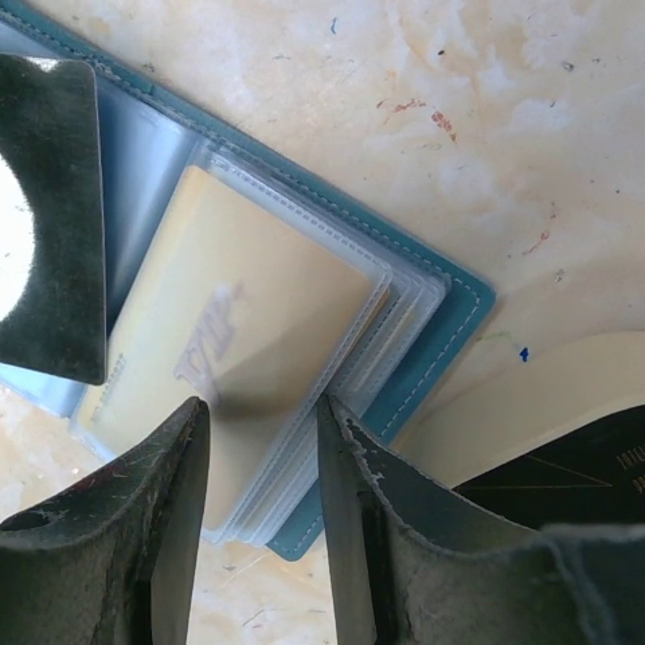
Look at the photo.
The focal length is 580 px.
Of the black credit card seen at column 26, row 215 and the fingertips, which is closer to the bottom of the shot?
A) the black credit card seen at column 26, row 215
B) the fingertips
B
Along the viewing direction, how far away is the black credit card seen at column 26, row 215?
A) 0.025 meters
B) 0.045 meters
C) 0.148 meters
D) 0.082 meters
C
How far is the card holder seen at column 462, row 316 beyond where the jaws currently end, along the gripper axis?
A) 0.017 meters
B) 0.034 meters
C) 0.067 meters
A
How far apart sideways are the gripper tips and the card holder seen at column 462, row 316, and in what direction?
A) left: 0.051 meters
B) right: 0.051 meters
B
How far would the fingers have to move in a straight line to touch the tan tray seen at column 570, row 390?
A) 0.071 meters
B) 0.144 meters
A
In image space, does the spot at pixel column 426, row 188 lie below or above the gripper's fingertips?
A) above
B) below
A
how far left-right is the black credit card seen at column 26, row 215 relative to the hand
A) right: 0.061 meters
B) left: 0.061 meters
B
